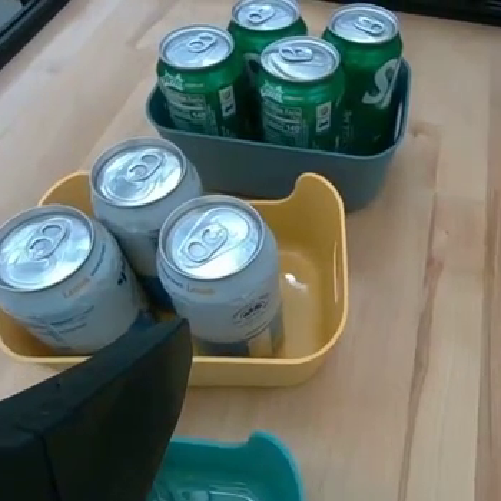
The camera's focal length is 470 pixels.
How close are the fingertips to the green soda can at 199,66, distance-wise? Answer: About 27.8 cm
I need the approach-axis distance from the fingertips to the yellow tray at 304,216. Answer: About 24.4 cm
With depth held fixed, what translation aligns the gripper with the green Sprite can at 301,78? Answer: 2.1 cm left, 6.6 cm up
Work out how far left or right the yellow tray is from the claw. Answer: 2.0 cm left
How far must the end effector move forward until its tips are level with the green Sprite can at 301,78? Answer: About 24.3 cm
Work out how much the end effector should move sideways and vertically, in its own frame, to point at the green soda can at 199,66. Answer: 9.2 cm left, 7.3 cm up
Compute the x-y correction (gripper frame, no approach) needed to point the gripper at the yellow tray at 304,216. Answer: 2.0 cm left, 3.2 cm down
